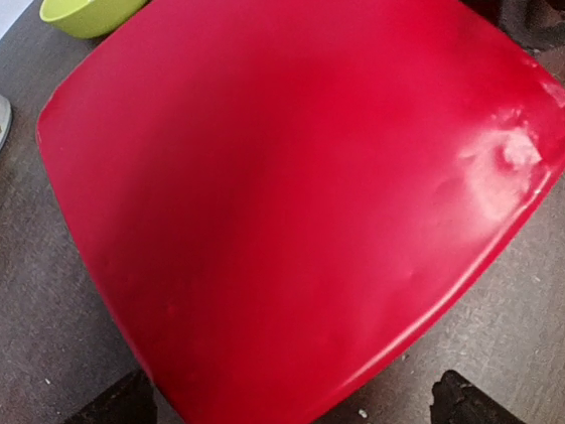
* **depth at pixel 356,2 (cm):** 11.3
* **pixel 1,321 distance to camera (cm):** 18.4
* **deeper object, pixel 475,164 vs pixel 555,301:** pixel 555,301
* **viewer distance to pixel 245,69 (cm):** 11.3
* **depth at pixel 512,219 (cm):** 8.5
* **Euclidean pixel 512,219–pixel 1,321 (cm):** 30.7
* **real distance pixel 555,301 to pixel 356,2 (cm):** 16.7
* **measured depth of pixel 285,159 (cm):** 10.1
